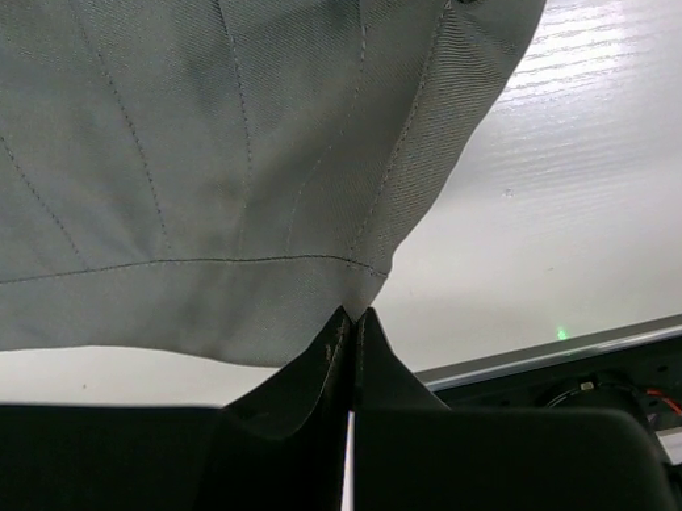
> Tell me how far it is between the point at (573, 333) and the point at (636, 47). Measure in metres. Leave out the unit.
0.167
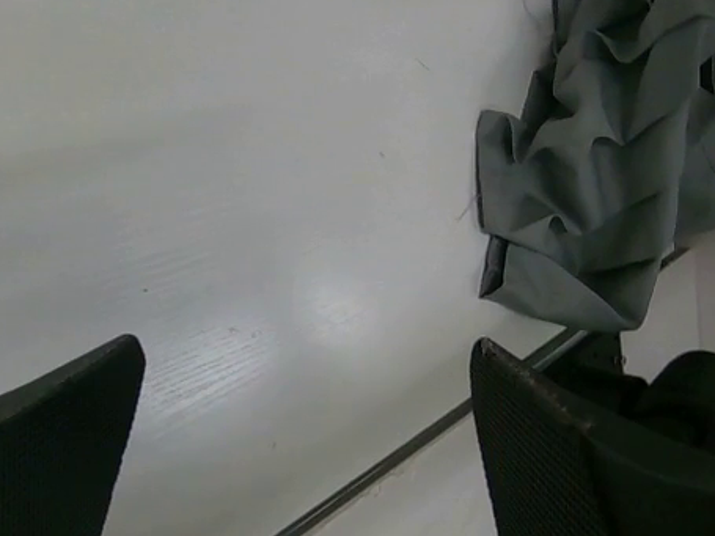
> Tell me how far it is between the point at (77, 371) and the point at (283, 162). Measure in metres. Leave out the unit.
0.243
